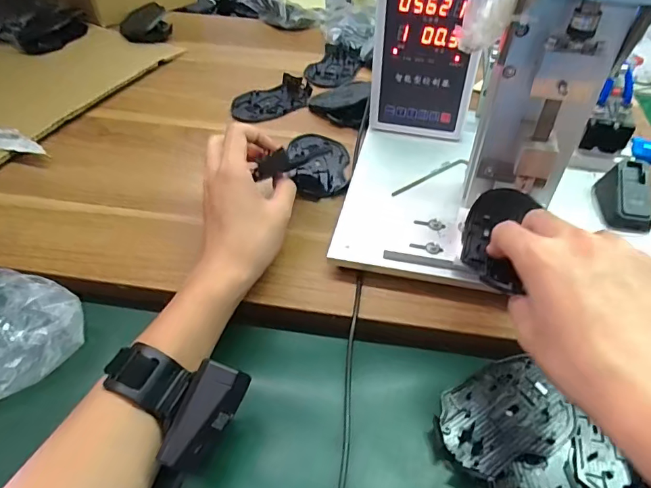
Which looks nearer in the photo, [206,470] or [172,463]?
[172,463]

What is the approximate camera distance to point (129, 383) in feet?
1.013

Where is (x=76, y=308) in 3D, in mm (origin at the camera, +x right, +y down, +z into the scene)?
(-204, 53, 385)

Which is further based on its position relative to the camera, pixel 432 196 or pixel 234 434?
pixel 432 196

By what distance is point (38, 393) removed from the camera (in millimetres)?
388

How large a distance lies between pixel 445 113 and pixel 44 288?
16.65 inches

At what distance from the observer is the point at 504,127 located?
346 mm

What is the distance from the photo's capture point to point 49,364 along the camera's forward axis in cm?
38.4

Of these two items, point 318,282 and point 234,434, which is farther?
point 318,282

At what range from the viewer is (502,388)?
0.353m

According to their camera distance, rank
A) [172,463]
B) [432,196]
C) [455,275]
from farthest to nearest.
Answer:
[432,196], [455,275], [172,463]

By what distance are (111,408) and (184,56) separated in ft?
1.938

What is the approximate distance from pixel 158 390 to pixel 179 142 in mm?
365

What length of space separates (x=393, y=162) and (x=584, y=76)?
231 millimetres

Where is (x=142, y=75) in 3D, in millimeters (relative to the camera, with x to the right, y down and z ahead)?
(-264, -245, 674)

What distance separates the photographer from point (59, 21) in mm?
705

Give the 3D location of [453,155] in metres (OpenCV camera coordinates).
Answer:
(0.141, -0.097, 0.489)

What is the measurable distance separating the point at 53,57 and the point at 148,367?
2.004 feet

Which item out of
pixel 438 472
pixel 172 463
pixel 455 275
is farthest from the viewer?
pixel 455 275

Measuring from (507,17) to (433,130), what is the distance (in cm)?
23.7

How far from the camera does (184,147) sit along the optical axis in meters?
0.587

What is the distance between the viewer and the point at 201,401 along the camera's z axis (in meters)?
0.306

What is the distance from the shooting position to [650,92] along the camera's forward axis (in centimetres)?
70.3
